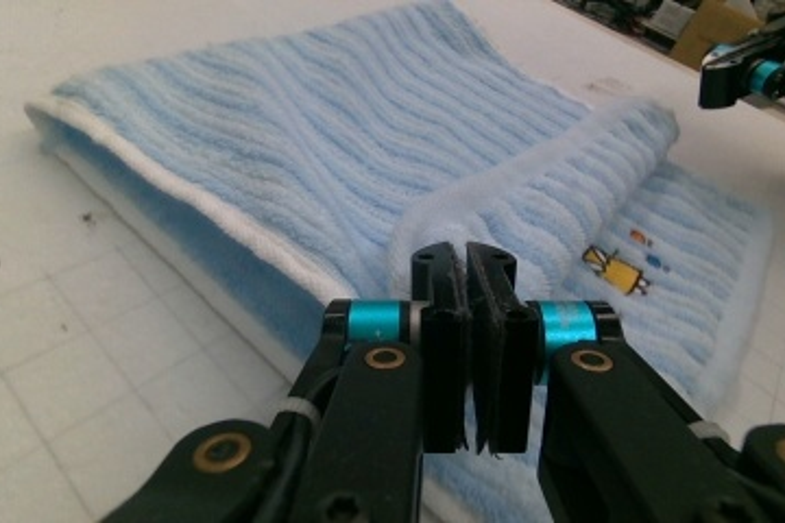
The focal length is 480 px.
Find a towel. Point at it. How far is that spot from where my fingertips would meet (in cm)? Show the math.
Where the fingertips would meet: at (452, 292), depth ≈ 11.4 cm
Towel: at (325, 147), depth ≈ 20.3 cm
Ahead = object depth - fingertip depth = 20.3 - 11.4 = 8.9 cm
Right of the fingertips ≈ -4.7 cm
Down from the fingertips ≈ -5.7 cm
Straight-line distance = √(ahead² + right² + down²) = √(8.9² + (-4.7)² + (-5.7)²) = 11.6 cm
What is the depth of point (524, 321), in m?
0.08
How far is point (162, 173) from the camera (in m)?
0.15
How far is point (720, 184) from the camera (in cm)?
29.4
